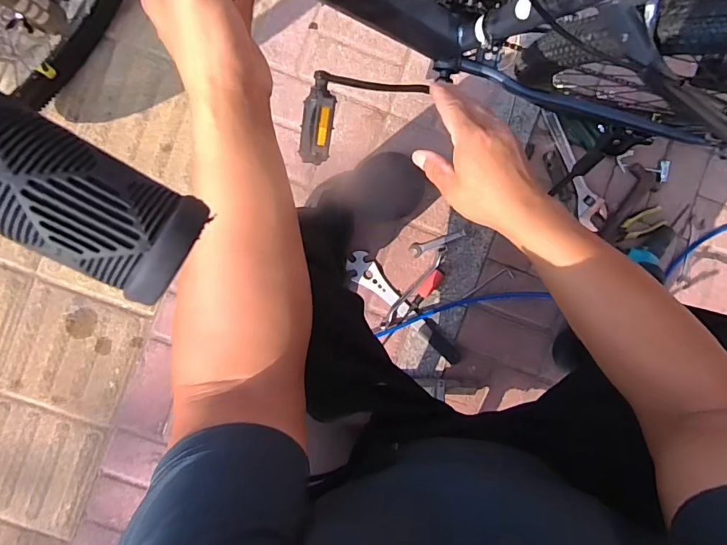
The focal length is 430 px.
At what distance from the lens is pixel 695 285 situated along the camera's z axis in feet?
2.917

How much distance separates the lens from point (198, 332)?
33.5 centimetres

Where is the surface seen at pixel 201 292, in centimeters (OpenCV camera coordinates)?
(-11.8, 1.5, 33.3)

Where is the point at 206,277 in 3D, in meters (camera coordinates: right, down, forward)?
(-0.114, 0.004, 0.331)

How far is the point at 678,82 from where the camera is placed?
0.407 metres

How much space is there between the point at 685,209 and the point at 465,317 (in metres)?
0.537

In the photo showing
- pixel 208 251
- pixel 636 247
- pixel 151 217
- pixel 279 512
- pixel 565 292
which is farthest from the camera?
pixel 636 247

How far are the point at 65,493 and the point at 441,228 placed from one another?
3.072ft

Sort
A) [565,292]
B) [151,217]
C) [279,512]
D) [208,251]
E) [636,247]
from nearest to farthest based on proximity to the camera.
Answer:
[151,217] → [279,512] → [208,251] → [565,292] → [636,247]

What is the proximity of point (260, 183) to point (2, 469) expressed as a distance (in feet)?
3.303

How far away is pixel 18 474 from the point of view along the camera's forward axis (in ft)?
3.098

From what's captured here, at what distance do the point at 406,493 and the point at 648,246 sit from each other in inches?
31.30

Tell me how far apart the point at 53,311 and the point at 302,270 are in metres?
0.795

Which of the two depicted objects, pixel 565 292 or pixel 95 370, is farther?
pixel 95 370

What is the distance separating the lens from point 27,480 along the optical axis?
0.938 meters

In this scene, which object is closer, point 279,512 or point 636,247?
point 279,512

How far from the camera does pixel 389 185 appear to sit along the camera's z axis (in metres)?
0.878

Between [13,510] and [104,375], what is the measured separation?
0.324m

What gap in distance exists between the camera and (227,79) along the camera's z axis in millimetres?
303

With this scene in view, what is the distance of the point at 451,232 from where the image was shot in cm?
89.6

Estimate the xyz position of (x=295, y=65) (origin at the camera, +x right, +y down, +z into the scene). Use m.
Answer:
(-0.133, -0.418, 0.890)

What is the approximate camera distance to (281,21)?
0.882m

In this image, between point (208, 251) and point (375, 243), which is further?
point (375, 243)
